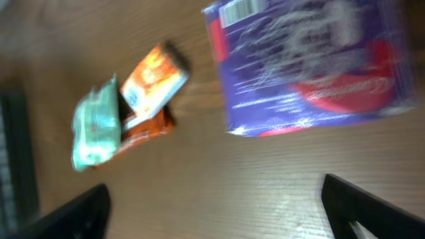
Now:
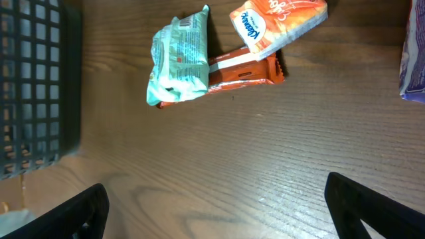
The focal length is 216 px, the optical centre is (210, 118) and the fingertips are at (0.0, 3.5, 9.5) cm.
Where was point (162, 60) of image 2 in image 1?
[79, 132]
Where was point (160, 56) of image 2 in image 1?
[78, 130]
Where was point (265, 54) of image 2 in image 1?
[151, 114]
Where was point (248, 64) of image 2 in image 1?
[144, 122]
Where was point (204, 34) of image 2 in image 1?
[113, 102]
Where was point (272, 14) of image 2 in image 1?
[146, 86]
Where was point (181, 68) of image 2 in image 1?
[95, 136]
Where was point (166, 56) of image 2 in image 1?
[82, 129]
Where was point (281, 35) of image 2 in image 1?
[155, 100]
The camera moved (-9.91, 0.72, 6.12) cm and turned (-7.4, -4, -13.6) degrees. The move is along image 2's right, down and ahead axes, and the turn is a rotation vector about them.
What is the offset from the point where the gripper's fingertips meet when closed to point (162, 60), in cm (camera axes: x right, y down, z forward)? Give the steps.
Same point in image 1: (79, 132)
Lens distortion: small
With the camera's turn undone = (79, 132) rotated by (7.4, 4, 13.6) degrees = (101, 76)
Disparity in x = 101 - 162 = -61 px
Pixels from centre = 101 - 210 = -109 px
Depth = (focal length * move right - pixels from centre * move ahead) / disparity = (216 * (-9.91) - (-109) * 6.12) / (-61) = (-2140.56 - (-667.08)) / (-61) = -1473.48 / (-61) = 24.2 cm
Right of the camera = (x - centre x) * depth / focal length = (162 - 210) * 24.2 / 216 = -5.4 cm
Down from the camera = (y - centre y) * depth / focal length = (60 - 118) * 24.2 / 216 = -6.5 cm
From the fingertips = (right, down, depth) - fingertips = (-5.4, -6.5, 24.2) - (0.0, 3.5, 9.5) = (-5.4, -10.0, 14.7) cm
Between the fingers? no
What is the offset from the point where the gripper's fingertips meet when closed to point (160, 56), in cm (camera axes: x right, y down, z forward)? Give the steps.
Same point in image 1: (78, 130)
Lens distortion: small
With the camera's turn undone = (78, 130) rotated by (7.4, 4, 13.6) degrees = (101, 74)
Disparity in x = 101 - 160 = -59 px
Pixels from centre = 101 - 210 = -109 px
Depth = (focal length * move right - pixels from centre * move ahead) / disparity = (216 * (-9.91) - (-109) * 6.12) / (-59) = (-2140.56 - (-667.08)) / (-59) = -1473.48 / (-59) = 25.0 cm
Right of the camera = (x - centre x) * depth / focal length = (160 - 210) * 25.0 / 216 = -5.8 cm
Down from the camera = (y - centre y) * depth / focal length = (56 - 118) * 25.0 / 216 = -7.2 cm
From the fingertips = (right, down, depth) - fingertips = (-5.8, -7.2, 25.0) - (0.0, 3.5, 9.5) = (-5.8, -10.7, 15.5) cm
Between the fingers? no
